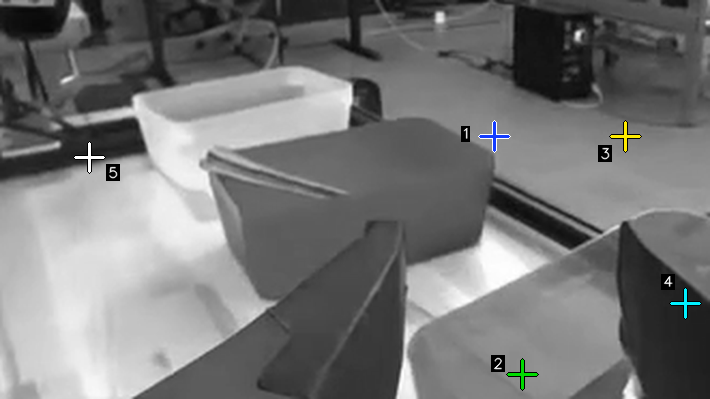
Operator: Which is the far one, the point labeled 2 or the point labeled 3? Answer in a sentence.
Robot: That's the point labeled 3.
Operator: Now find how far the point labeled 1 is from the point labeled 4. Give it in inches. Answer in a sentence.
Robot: It comes to 125.9 inches.
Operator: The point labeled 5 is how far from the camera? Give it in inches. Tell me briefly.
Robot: Roughly 29.4 inches from the viewpoint.
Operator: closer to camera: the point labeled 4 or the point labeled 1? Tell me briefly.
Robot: The point labeled 4.
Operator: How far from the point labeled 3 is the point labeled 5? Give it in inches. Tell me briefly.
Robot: Straight line: 110.0 inches.
